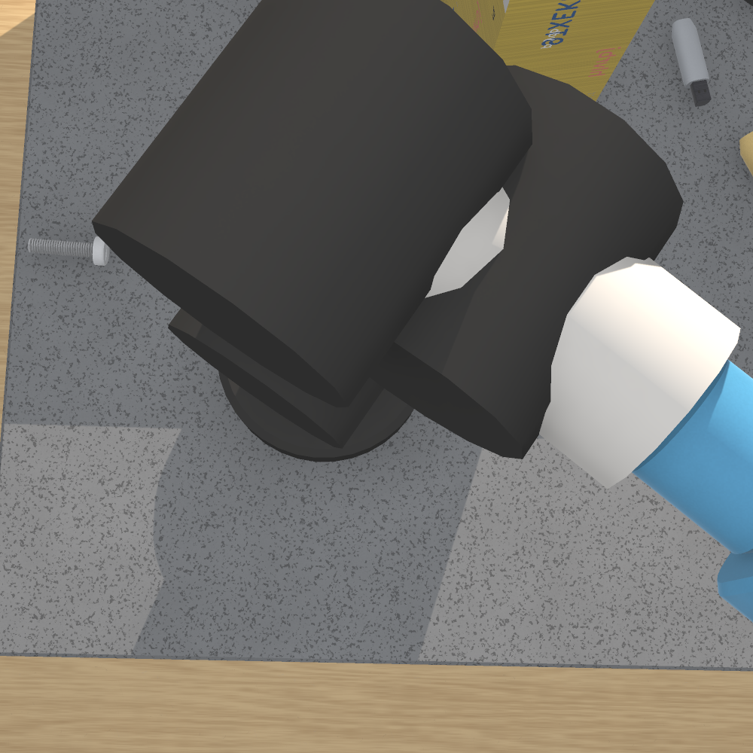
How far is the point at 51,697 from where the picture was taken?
1289mm

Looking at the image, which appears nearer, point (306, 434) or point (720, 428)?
point (720, 428)

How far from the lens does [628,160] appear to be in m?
0.296

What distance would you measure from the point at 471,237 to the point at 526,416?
2.14 inches

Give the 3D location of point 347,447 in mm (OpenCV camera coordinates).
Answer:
(-14, 35, 519)

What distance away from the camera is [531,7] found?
43.6 cm

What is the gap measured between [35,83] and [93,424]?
192mm

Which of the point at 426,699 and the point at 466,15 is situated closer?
the point at 466,15

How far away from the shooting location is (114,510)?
544 mm

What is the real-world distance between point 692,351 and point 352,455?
10.40 inches

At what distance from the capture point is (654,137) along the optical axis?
1.927ft

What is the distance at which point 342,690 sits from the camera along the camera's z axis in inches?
51.30

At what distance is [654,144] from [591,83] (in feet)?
0.262

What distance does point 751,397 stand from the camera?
11.95 inches

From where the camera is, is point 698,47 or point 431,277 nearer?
point 431,277

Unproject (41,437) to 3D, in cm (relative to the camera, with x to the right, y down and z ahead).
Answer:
(-17.5, 3.2, 54.9)

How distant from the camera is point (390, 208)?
0.824 feet
